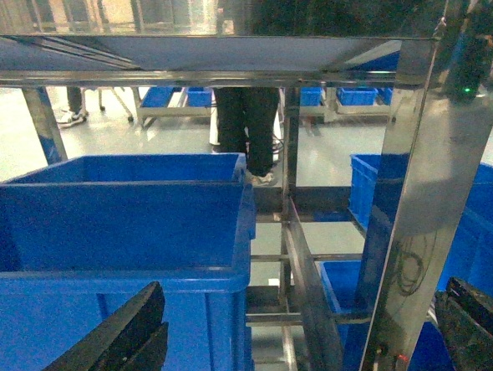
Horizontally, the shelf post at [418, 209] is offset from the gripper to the right.
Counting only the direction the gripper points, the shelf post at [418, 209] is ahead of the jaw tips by 85 mm.
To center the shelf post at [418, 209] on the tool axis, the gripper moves 70 mm to the right and 24 mm down.
